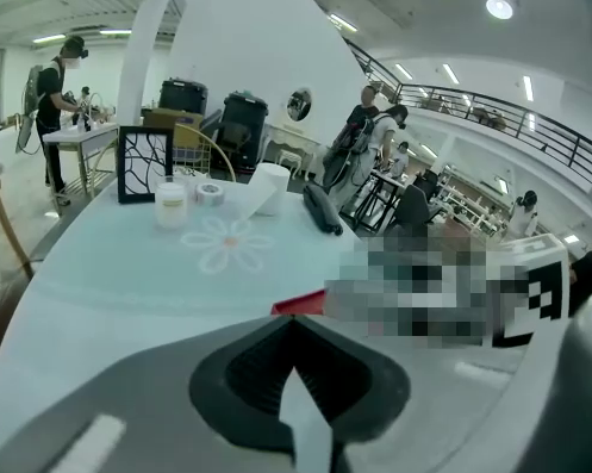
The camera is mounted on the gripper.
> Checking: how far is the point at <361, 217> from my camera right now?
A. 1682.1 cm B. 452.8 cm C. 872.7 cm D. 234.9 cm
D
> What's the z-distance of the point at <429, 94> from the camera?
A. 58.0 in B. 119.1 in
B
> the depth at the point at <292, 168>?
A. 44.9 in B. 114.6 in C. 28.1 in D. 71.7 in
B
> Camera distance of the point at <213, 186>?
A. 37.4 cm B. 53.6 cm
A
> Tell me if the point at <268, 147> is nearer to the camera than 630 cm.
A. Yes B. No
A
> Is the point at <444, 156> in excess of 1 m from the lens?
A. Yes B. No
A
